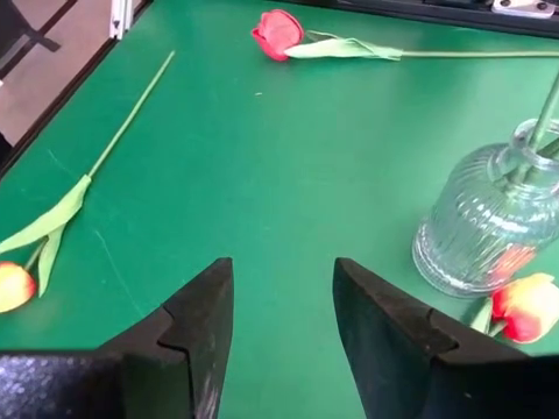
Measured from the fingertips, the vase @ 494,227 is 14 cm away.
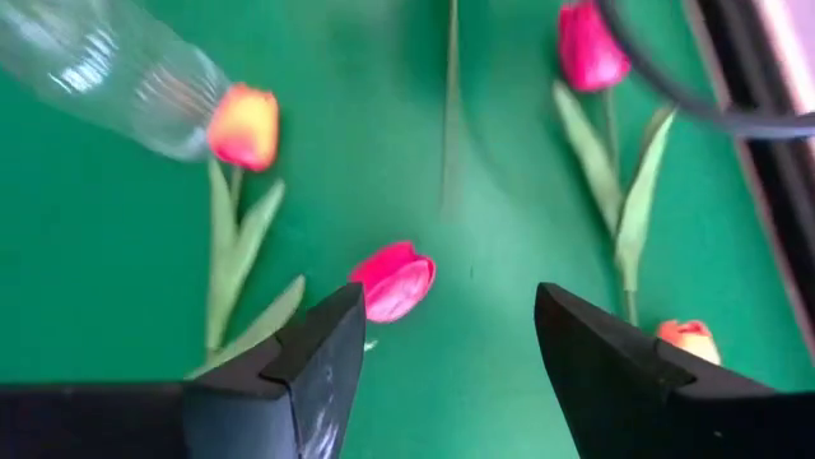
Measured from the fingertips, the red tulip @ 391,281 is 12 cm away.
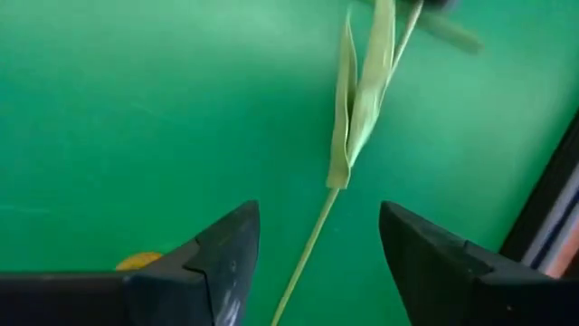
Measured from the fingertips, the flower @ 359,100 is 10 cm away.
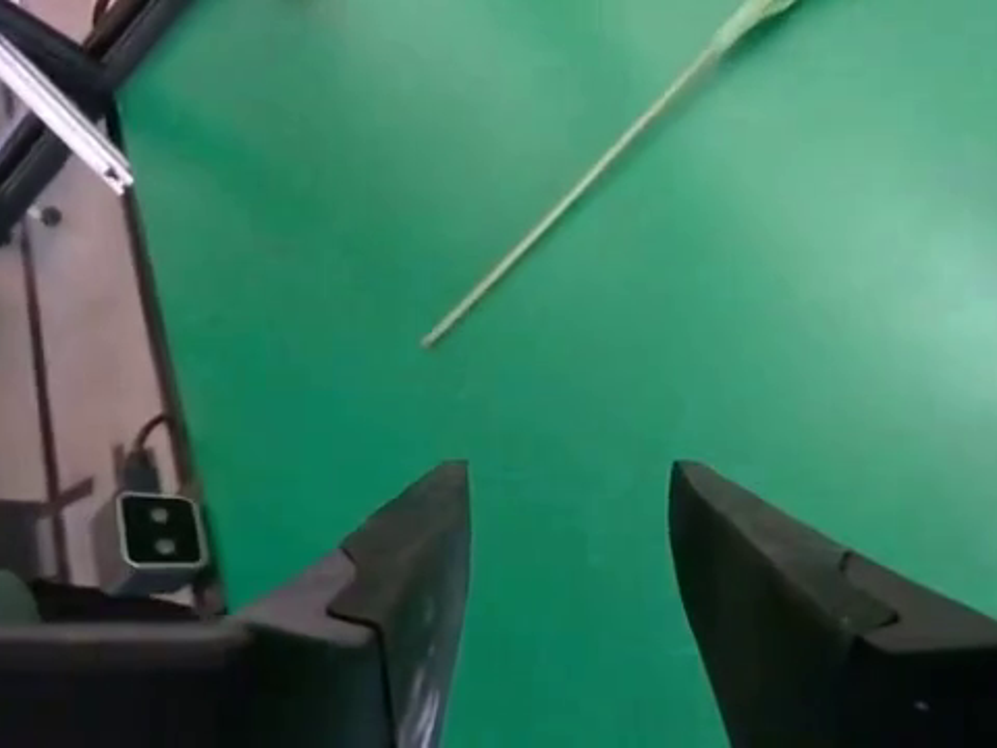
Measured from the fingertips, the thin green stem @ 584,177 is 22 cm away.
